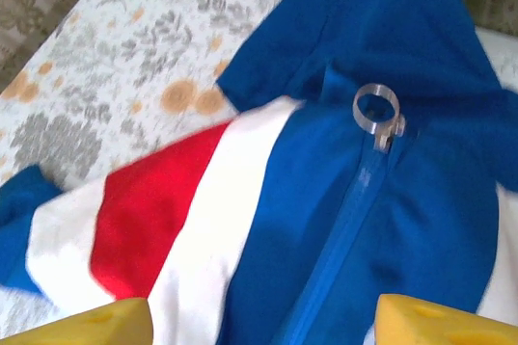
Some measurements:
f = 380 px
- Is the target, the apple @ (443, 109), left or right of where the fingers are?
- no apple visible
- Point to the jacket, then give the depth in inches.
- (410, 220), 6.7 in
